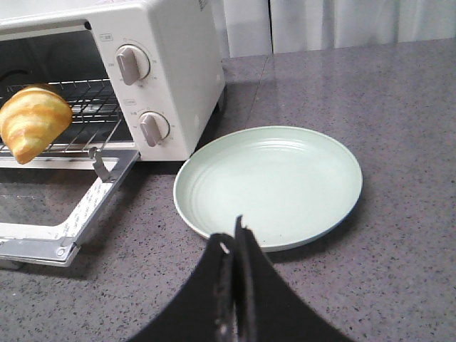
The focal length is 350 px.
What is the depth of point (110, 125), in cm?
53.6
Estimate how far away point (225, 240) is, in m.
0.105
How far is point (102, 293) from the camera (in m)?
0.318
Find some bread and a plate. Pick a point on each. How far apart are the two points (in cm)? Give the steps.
Bread: at (35, 115), depth ≈ 38.5 cm
Plate: at (292, 181), depth ≈ 39.2 cm
Offset across the image ≈ 29.0 cm
Depth offset = 39.2 − 38.5 = 0.7 cm
Total distance = √(offset across the image² + depth offset²) = √(29.0² + 0.7²) = 29.0 cm
